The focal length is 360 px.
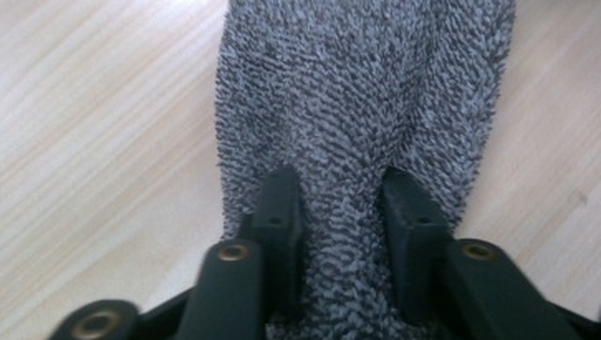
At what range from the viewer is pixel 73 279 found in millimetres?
138

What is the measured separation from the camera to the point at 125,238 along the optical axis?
0.141m

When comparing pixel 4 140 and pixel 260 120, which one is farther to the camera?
pixel 4 140

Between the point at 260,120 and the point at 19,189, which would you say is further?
the point at 19,189

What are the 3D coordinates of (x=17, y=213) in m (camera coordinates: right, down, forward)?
(-0.120, 0.018, 0.151)

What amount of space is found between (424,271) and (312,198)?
0.030 m

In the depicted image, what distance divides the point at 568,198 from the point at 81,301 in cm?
18.0

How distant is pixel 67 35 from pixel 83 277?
0.123 metres

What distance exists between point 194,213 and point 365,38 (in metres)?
0.090

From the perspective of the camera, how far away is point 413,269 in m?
0.075

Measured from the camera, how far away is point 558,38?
0.143m

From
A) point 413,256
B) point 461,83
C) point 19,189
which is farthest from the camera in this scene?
point 19,189

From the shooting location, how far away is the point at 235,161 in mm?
108

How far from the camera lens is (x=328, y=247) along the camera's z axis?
82 mm

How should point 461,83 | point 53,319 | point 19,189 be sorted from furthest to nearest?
1. point 19,189
2. point 53,319
3. point 461,83

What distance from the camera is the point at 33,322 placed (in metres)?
0.135

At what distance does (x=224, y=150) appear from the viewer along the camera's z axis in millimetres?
115

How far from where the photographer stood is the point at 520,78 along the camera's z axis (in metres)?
0.140

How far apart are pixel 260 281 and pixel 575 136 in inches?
5.11

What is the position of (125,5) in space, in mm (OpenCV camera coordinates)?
(-90, -84, 184)

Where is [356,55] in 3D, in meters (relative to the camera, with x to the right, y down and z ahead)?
(0.015, -0.030, 0.093)

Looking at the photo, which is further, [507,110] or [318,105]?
[507,110]
